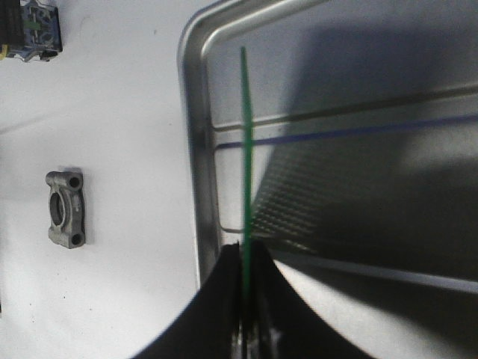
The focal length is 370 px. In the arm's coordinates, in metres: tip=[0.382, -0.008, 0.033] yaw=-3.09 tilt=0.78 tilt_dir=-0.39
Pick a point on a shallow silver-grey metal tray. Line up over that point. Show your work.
Shallow silver-grey metal tray: at (364, 86)
Where the gripper would land: (294, 253)
Gap right in the image ≈ 0.028 m
Gap up in the image ≈ 0.057 m
Image right, in the arm's axes = (cos(yaw), sin(yaw)) = (cos(-3.09), sin(-3.09)) = (-0.999, -0.052)
Image up, in the arm's axes = (-sin(yaw), cos(yaw)) = (0.052, -0.999)
Move = gap right × image right + gap up × image up = 0.028 × (-0.999, -0.052) + 0.057 × (0.052, -0.999) = (-0.025, -0.058) m
Goal = tip + move = (0.382, -0.008) + (-0.025, -0.058) = (0.357, -0.066) m
Distance to move = √((-0.025)² + (-0.058)²) = 0.063 m
Lined up to begin with (within 0.02 m)? 0.063 ≥ 0.02, so no
